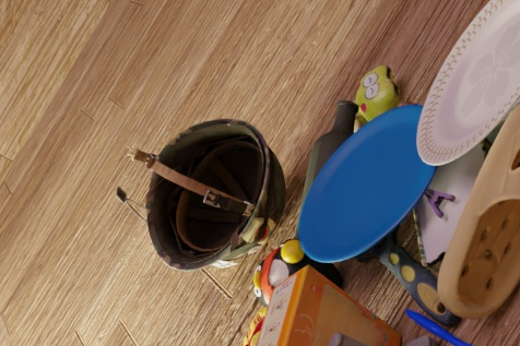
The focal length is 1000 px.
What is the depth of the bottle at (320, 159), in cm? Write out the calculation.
Endpoints: (357, 105), (300, 200)
Physical size ≈ 14.5 cm
Apparent size = sqrt((357 - 300)^2 + (200 - 105)^2) = 111 px
Depth = focal length * physical size / apparent size = 1000 * 14.5 / 111 = 130.6 cm
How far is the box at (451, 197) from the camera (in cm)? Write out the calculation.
Endpoints: (477, 145), (425, 266)
Physical size ≈ 14.8 cm
Apparent size = sqrt((477 - 425)^2 + (266 - 145)^2) = 132 px
Depth = focal length * physical size / apparent size = 1000 * 14.8 / 132 = 112.1 cm
